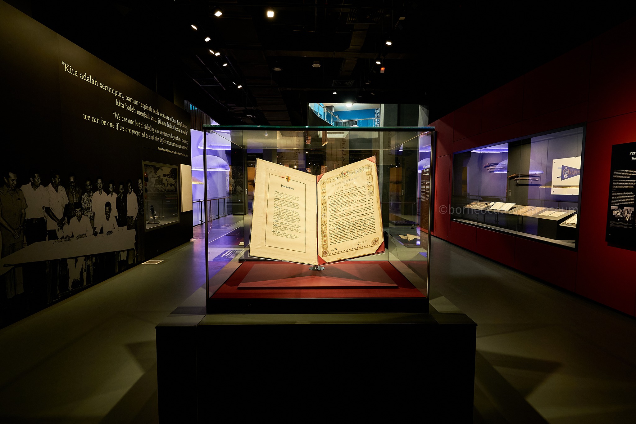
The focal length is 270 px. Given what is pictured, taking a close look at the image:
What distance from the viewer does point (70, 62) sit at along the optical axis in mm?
3246

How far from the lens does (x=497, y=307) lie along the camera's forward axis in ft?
9.88

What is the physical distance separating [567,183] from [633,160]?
1.02 metres

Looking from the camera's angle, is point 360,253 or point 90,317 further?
point 90,317

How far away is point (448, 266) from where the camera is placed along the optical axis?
4605 mm

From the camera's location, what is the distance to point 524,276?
410cm

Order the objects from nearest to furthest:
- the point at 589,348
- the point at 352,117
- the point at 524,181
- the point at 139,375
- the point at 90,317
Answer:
the point at 139,375
the point at 589,348
the point at 90,317
the point at 524,181
the point at 352,117

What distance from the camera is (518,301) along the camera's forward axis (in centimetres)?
317

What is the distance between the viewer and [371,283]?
1.16 meters

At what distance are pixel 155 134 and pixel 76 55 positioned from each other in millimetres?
1771

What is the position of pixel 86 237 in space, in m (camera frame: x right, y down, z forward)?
(-2.98, 0.33, 3.49)

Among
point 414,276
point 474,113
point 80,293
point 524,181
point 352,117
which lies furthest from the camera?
point 352,117

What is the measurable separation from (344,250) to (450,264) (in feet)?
14.1

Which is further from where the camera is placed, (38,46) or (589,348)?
(38,46)

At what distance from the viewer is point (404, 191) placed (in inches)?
48.8

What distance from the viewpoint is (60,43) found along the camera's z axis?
3.10m

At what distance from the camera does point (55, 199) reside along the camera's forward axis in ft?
10.0

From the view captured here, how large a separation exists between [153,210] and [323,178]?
5.11 metres

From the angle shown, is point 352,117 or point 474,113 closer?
point 474,113

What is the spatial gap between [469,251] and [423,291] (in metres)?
5.37

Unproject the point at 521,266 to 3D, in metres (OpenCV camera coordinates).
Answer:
(3.13, 0.84, 4.18)

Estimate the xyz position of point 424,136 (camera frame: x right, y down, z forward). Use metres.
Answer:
(0.45, -0.32, 1.14)

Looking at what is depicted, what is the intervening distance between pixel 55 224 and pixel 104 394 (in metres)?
2.34
